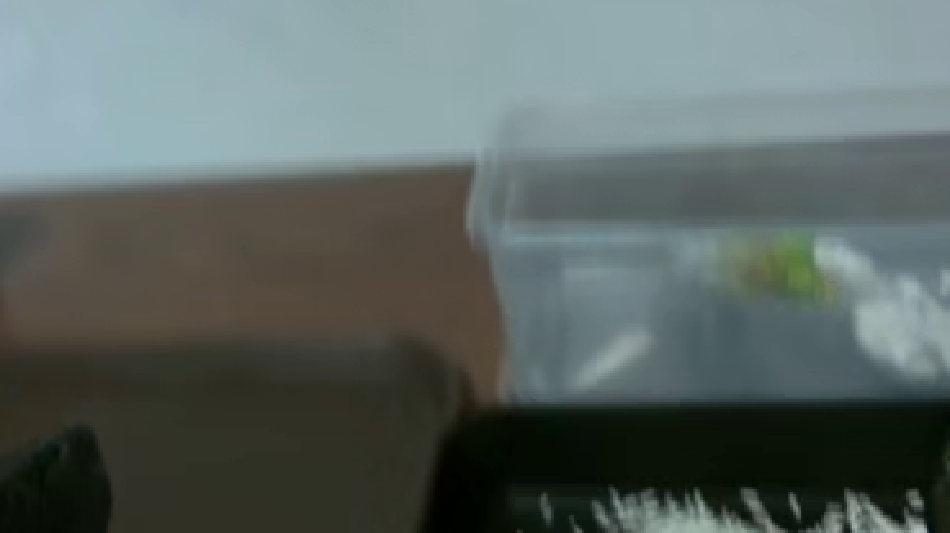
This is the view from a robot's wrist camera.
Question: Going 8.9 centimeters along the direction the fingers point: short of the black tray at (724,444) still?
Answer: yes

Question: am i left of the black tray at (724,444)
Answer: yes

